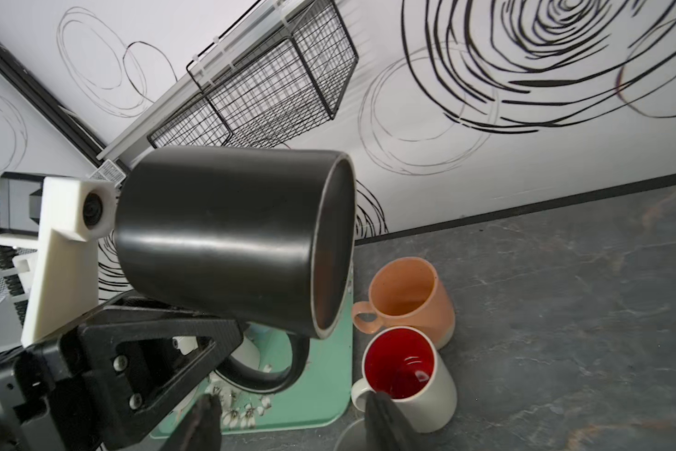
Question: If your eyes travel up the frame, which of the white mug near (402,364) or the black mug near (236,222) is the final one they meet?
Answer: the black mug

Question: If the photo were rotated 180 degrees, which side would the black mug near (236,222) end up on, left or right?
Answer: right

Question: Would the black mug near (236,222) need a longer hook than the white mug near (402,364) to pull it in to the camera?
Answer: no

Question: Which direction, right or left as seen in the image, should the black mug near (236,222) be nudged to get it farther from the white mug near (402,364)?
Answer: left

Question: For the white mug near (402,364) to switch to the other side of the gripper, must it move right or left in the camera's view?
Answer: left

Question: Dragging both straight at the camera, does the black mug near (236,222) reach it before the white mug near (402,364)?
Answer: yes

